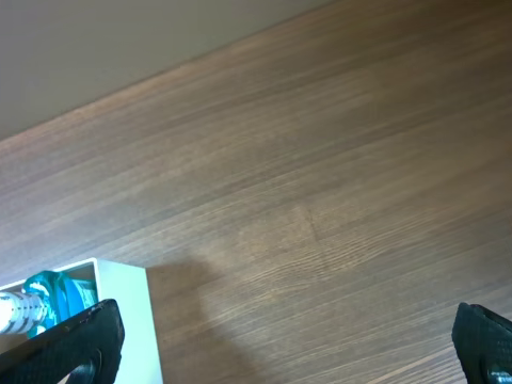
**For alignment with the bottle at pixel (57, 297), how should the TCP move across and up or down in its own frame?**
It's 22.0 centimetres left and 14.7 centimetres down.

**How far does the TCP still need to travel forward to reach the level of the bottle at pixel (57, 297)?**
17.1 centimetres in the pointing direction.

